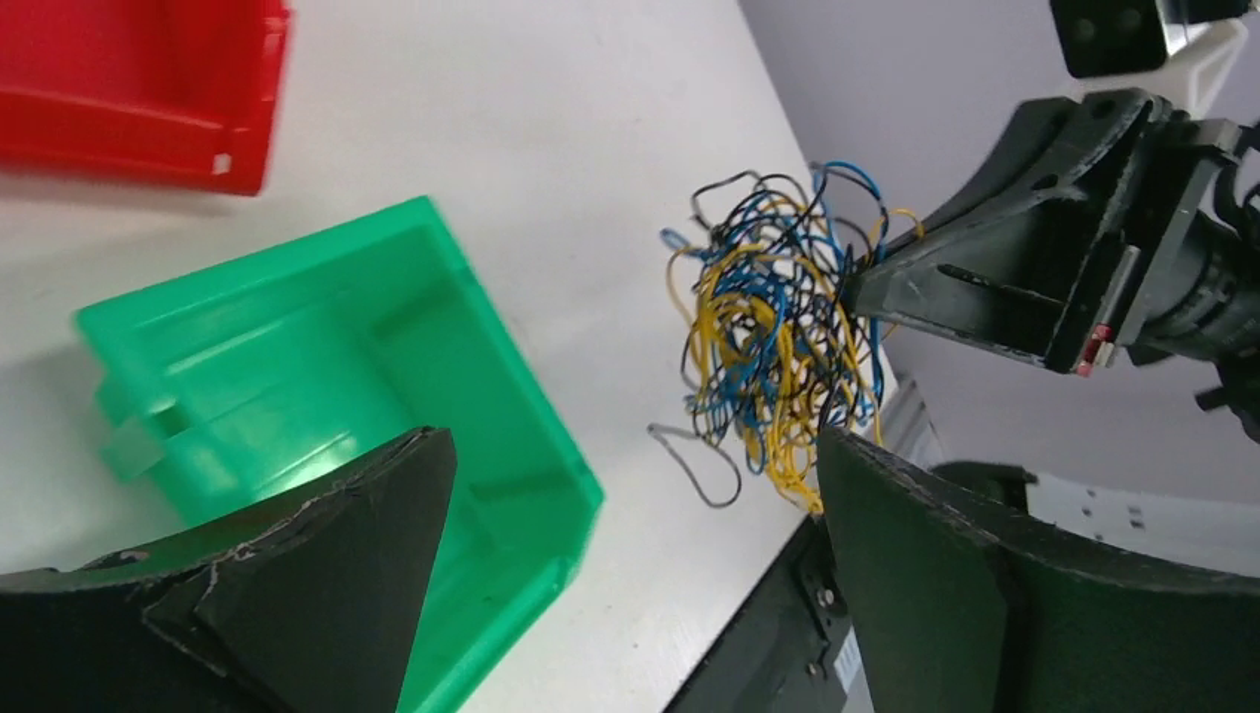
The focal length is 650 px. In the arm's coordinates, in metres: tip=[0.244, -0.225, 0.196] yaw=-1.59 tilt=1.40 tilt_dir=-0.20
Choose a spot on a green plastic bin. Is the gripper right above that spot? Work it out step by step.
Green plastic bin: pixel (321, 345)
Going straight down, the gripper lands at: (328, 536)
Gap right in the image: about -0.020 m
Gap up in the image: about 0.078 m
Image right, in the arm's axes = (cos(yaw), sin(yaw)) = (cos(-1.59), sin(-1.59)) = (-0.019, -1.000)
Image up, in the arm's axes = (-sin(yaw), cos(yaw)) = (1.000, -0.019)
Move = gap right * image right + gap up * image up = -0.020 * (-0.019, -1.000) + 0.078 * (1.000, -0.019) = (0.078, 0.019) m
Goal = tip + move = (0.244, -0.225) + (0.078, 0.019) = (0.322, -0.206) m
Distance to move = sqrt(0.078^2 + 0.019^2) = 0.080 m
Lined up (within 0.02 m)? 0.080 >= 0.02, so no
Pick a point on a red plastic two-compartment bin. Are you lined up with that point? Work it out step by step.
Red plastic two-compartment bin: pixel (137, 77)
Going straight down, the gripper lands at: (328, 536)
Gap right in the image: about -0.112 m
Gap up in the image: about 0.160 m
Image right, in the arm's axes = (cos(yaw), sin(yaw)) = (cos(-1.59), sin(-1.59)) = (-0.019, -1.000)
Image up, in the arm's axes = (-sin(yaw), cos(yaw)) = (1.000, -0.019)
Move = gap right * image right + gap up * image up = -0.112 * (-0.019, -1.000) + 0.160 * (1.000, -0.019) = (0.162, 0.109) m
Goal = tip + move = (0.244, -0.225) + (0.162, 0.109) = (0.406, -0.116) m
Distance to move = sqrt(0.162^2 + 0.109^2) = 0.195 m
Lined up (within 0.02 m)? 0.195 >= 0.02, so no
